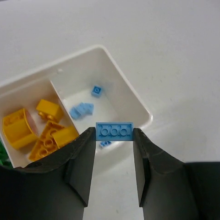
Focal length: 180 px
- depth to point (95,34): 390 mm
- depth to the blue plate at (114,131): 151 mm
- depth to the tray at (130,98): 248 mm
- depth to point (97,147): 296 mm
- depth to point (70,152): 92 mm
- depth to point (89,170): 117 mm
